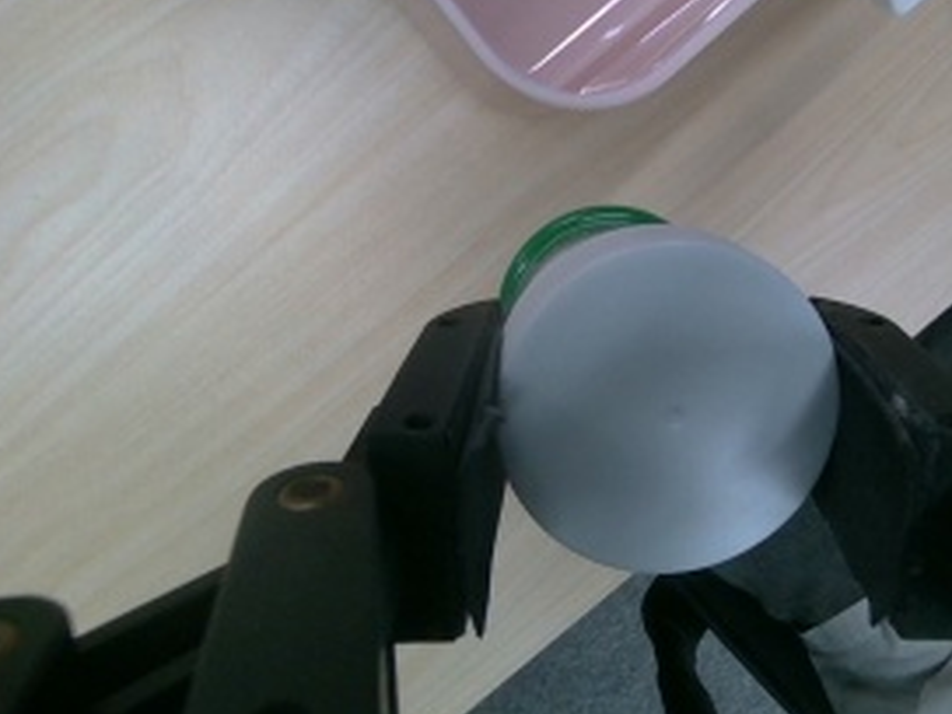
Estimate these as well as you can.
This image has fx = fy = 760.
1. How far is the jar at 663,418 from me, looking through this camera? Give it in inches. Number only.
3.5
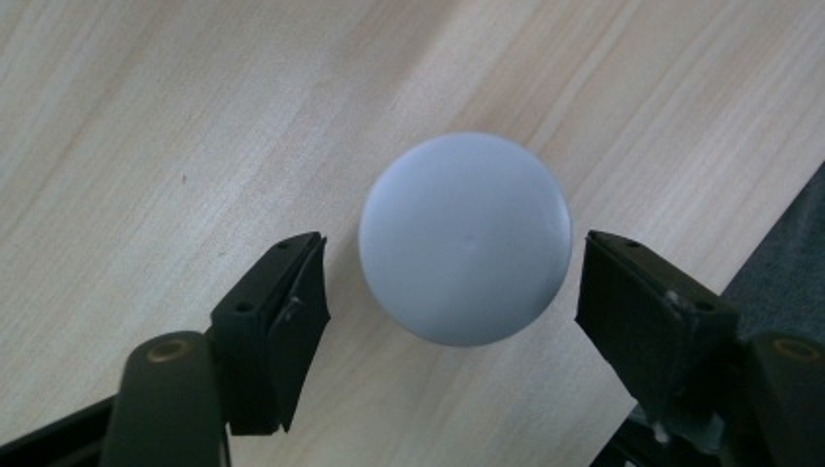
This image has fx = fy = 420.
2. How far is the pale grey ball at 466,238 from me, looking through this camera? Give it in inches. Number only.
3.2
